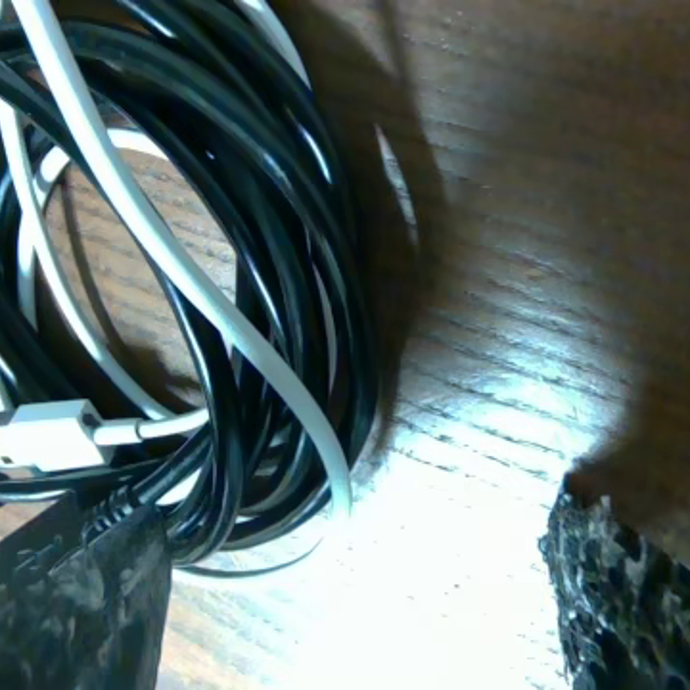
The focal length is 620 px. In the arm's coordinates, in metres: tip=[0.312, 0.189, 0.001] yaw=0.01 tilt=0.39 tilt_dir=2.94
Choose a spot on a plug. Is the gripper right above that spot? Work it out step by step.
Plug: pixel (39, 434)
Spot straight below the gripper: (383, 515)
Offset right in the picture ≈ -0.056 m
Offset up in the picture ≈ 0.014 m
Picture right, in the arm's axes = (cos(yaw), sin(yaw)) = (cos(0.01), sin(0.01)) = (1.000, 0.010)
Picture up, in the arm's axes = (-sin(yaw), cos(yaw)) = (-0.010, 1.000)
Move = offset right × picture right + offset up × picture up = -0.056 × (1.000, 0.010) + 0.014 × (-0.010, 1.000) = (-0.056, 0.013) m
Goal = tip + move = (0.312, 0.189) + (-0.056, 0.013) = (0.256, 0.202) m
Length of the move = √((-0.056)² + 0.013²) = 0.057 m
Lined up (within 0.02 m)? 0.057 ≥ 0.02, so no
